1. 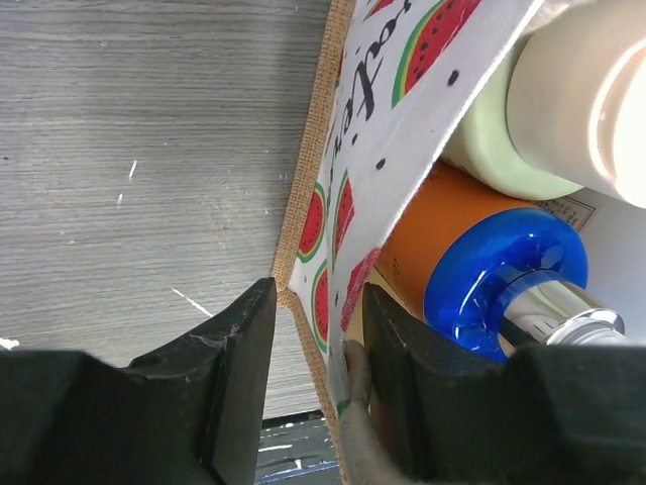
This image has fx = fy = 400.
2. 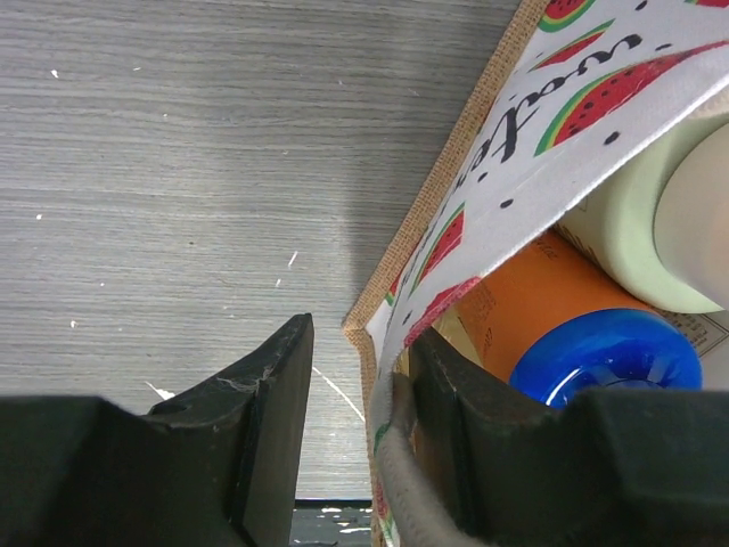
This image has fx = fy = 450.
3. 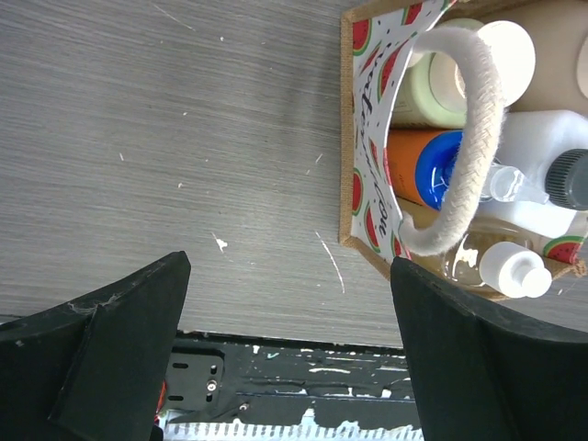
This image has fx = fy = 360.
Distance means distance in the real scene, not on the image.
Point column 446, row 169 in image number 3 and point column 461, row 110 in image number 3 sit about 37 mm from each other.
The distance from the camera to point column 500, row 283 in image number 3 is 211 mm.
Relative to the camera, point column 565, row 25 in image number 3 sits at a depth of 218 mm.
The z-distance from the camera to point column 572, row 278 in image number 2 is 139 mm.
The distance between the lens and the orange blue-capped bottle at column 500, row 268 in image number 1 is 114 mm.
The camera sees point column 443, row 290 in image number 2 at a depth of 107 mm.
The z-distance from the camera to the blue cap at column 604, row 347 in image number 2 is 119 mm.
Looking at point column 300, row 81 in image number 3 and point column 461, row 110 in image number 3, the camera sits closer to point column 461, row 110 in image number 3.
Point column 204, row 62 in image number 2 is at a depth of 201 mm.
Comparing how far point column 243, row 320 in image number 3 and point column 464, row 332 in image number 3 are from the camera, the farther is point column 243, row 320 in image number 3.
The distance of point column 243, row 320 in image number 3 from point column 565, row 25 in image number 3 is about 356 mm.
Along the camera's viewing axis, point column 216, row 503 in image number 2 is 61 mm out.
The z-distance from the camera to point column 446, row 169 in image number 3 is 227 mm.
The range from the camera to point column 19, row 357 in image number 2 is 266 mm.
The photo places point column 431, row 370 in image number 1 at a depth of 65 mm.
